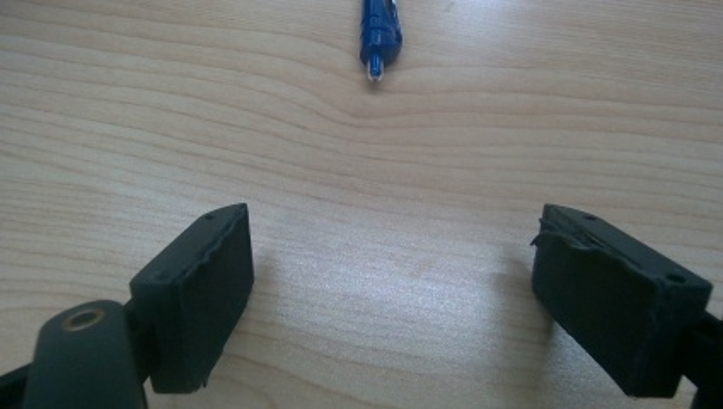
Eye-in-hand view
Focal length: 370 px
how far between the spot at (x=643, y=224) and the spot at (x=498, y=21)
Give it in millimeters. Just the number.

99

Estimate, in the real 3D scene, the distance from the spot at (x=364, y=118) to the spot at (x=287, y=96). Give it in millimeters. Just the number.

30

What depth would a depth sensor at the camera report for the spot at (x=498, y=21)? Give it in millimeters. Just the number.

158

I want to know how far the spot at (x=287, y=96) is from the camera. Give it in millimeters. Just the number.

138

